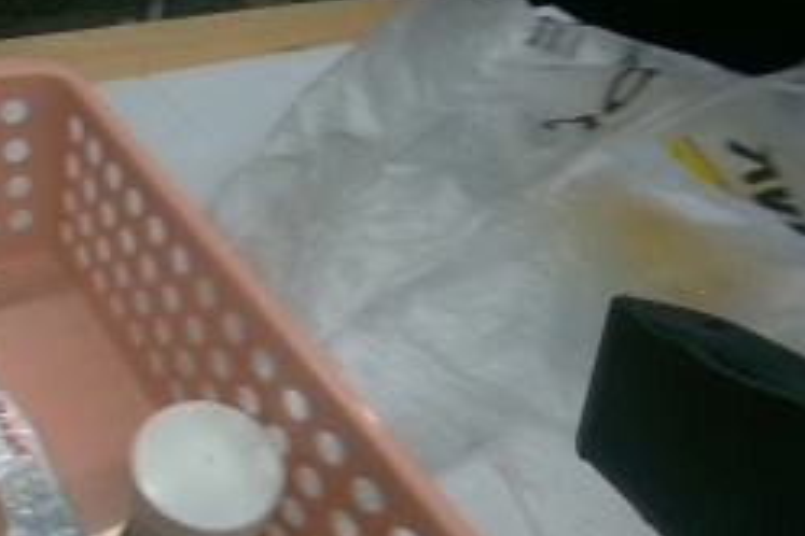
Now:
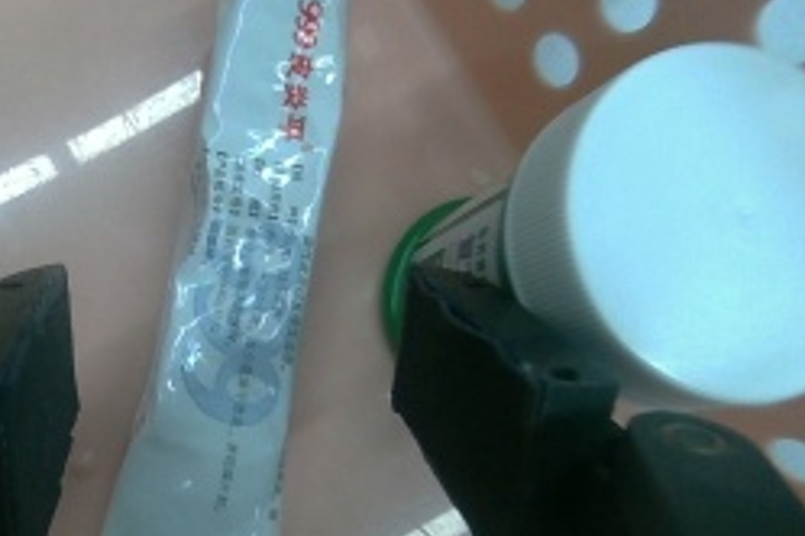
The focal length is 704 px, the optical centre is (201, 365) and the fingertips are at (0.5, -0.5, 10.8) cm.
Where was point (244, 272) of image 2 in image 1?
[36, 518]
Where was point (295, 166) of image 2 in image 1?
[31, 465]
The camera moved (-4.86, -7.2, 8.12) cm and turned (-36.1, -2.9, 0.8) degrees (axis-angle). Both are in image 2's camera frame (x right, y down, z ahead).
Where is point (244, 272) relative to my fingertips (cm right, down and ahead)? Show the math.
In image 1: (36, 518)
Lens distortion: small
Without the rotation = (36, 518) rotated by (36.1, 2.9, -0.8) degrees = (64, 57)
Disparity in y = 57 − 272 = -215 px
Pixels from centre = 57 − 365 = -308 px
Depth = (focal length × move down − pixels from centre × move ahead) / disparity = (704 × (-7.2) − (-308) × 8.12) / (-215) = (-5068.8 − (-2500.96)) / (-215) = -2567.84 / (-215) = 11.9 cm
Right of the camera = (x − centre x) × depth / focal length = (244 − 201) × 11.9 / 704 = 0.7 cm
Down from the camera = (y − centre y) × depth / focal length = (272 − 365) × 11.9 / 704 = -1.6 cm
From the fingertips = (right, down, depth) − fingertips = (0.7, -1.6, 11.9) − (0.5, -0.5, 10.8) = (0.2, -1.1, 1.1) cm
If I closed now, would that point be between the fingertips? no
